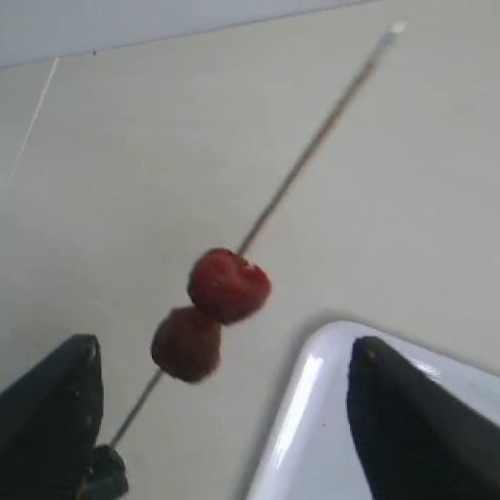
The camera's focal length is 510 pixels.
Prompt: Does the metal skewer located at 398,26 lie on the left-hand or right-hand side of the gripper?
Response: right

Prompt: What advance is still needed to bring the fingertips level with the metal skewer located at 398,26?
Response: 279 millimetres

